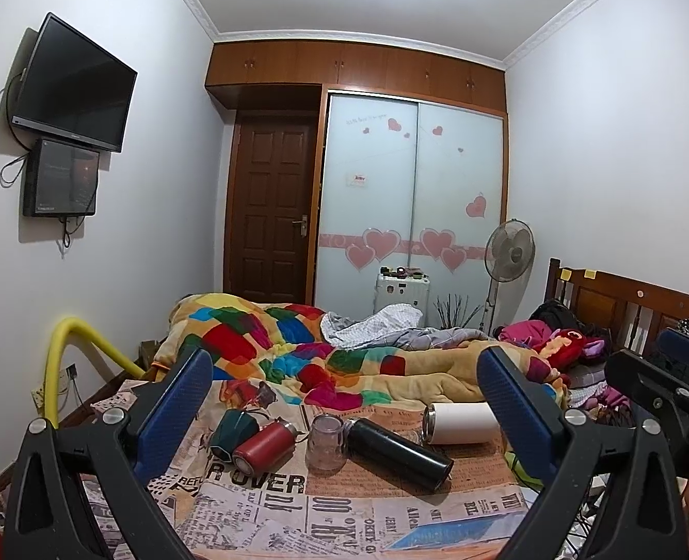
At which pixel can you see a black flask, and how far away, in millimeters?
(399, 453), 457 millimeters

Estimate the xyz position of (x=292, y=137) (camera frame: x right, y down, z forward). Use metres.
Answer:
(-0.495, -1.350, 2.783)

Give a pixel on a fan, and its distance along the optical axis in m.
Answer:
[510,257], 1.862 m

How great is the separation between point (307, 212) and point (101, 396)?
2.297 m

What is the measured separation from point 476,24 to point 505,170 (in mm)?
1218

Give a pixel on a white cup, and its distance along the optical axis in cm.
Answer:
[458, 423], 51.2 cm

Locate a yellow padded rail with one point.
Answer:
(55, 356)

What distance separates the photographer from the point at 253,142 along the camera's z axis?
2.785 metres

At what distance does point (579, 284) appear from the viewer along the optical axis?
53.36 inches

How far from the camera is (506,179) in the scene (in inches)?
89.77

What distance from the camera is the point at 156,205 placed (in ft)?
5.745

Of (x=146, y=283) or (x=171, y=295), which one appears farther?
(x=171, y=295)

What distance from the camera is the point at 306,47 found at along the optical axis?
2.036m

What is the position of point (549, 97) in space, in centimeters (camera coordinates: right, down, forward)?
(140.2, -120.5, 154.8)

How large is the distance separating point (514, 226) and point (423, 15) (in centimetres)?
162.3

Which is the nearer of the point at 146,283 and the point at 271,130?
the point at 146,283

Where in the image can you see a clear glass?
[326,443]

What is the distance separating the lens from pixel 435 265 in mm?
2403

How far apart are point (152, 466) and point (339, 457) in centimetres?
49.0

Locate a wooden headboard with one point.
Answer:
(644, 308)

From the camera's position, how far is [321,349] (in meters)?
1.097

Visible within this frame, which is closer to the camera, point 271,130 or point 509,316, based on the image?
point 509,316

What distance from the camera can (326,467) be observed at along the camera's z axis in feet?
1.563
